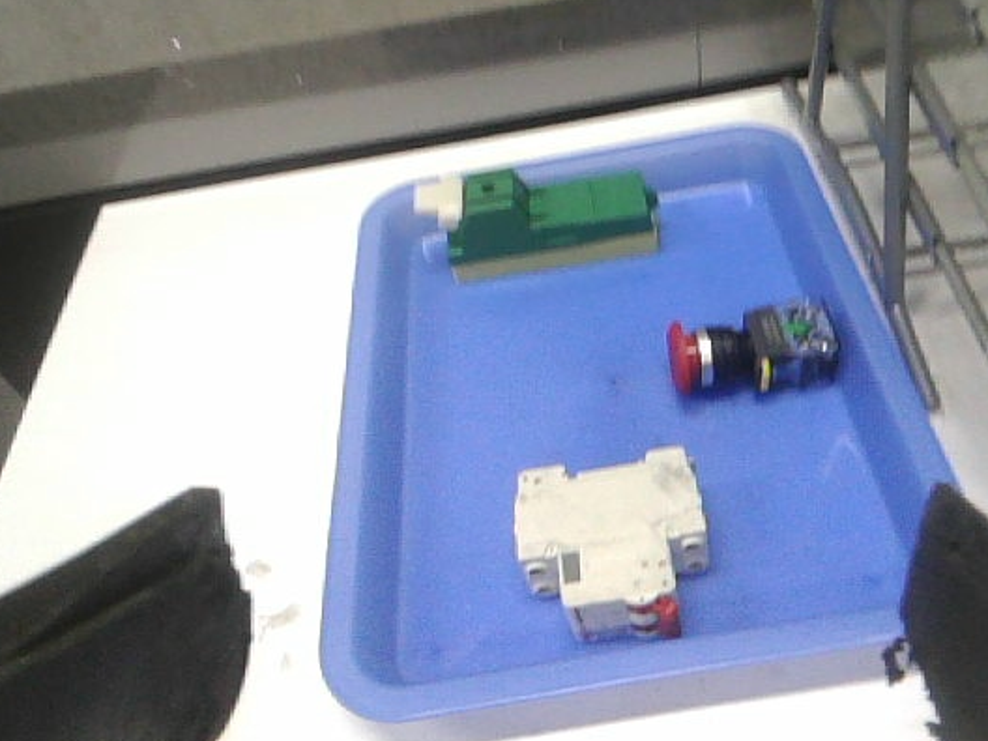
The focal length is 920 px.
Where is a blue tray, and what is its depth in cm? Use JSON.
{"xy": [479, 380], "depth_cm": 47.6}
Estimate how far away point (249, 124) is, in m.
0.607
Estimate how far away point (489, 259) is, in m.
0.515
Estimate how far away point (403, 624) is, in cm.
39.2
